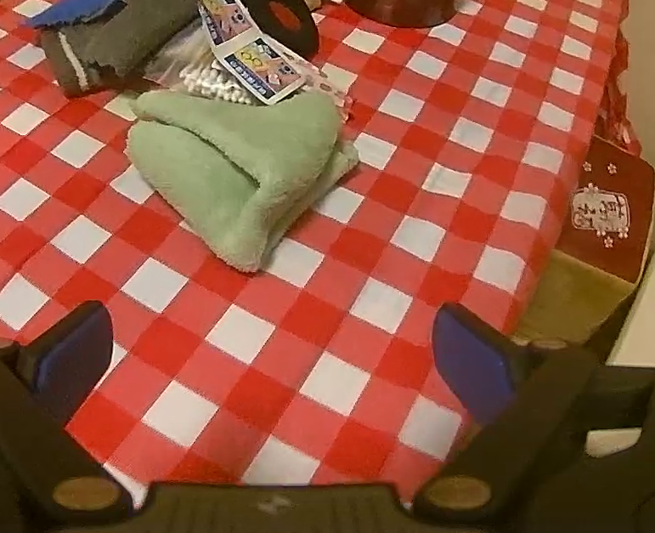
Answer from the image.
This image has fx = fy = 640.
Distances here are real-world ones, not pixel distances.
Distance between the point at 392,14 and the point at 92,222 please -> 304 mm.
Please determine how far apart the point at 17,75 and the point at 40,65 are. -> 20 mm.
The point at 17,75 — depth? -> 430 mm.
Next, the distance between the point at 260,303 and the point at 427,264. -> 100 mm.
Quick one: depth of the point at 427,264? -> 371 mm.
What distance separates the point at 84,103 from the camera? -> 420 mm.
How much farther than the point at 260,303 is the point at 40,65 from the camera? -> 94 mm.
